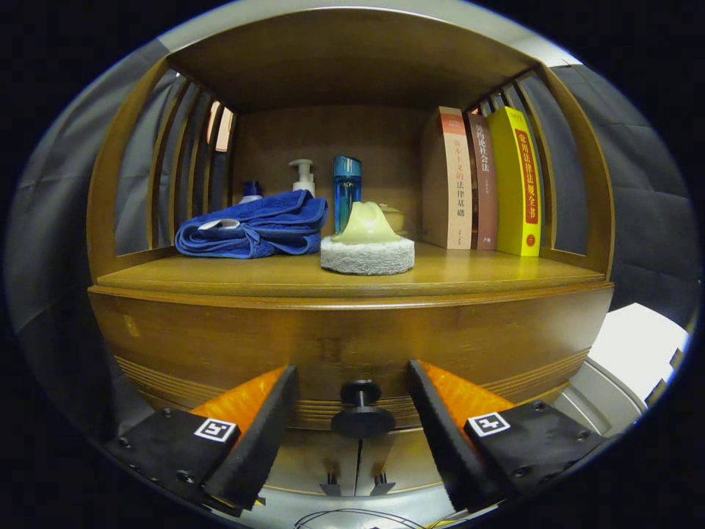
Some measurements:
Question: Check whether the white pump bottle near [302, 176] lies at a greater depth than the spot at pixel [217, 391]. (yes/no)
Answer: Yes

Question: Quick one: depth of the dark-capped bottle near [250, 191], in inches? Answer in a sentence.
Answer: It's roughly 18.2 in from the lens.

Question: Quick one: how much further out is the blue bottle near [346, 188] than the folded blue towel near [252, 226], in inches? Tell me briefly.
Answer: Estimated 7.3 in.

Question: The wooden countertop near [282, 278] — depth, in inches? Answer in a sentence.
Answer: I'd estimate 6.7 in.

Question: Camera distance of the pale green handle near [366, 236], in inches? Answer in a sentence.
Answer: It's roughly 7.5 in from the lens.

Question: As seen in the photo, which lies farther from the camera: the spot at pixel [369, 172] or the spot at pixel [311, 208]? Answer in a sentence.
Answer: The farther one is the spot at pixel [369, 172].

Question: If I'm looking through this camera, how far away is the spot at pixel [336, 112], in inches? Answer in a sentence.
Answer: I'd estimate 18.8 in.

